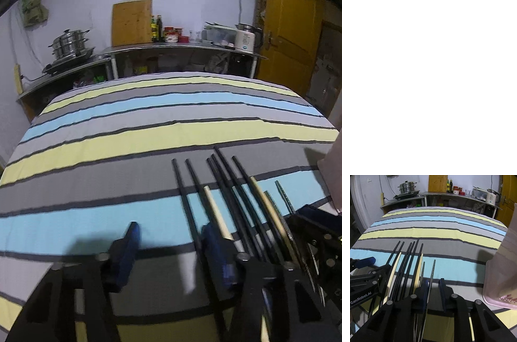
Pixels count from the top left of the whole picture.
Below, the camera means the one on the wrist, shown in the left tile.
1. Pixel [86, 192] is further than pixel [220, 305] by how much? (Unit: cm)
6.1 cm
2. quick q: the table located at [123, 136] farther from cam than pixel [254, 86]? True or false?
false
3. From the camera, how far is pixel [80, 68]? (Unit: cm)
70.4 cm
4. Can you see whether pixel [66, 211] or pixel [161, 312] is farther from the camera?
pixel [66, 211]
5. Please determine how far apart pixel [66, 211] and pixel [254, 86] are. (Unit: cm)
46.1 cm
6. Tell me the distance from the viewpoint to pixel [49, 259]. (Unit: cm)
9.7 cm
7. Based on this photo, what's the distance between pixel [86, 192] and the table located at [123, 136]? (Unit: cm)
8.4 cm
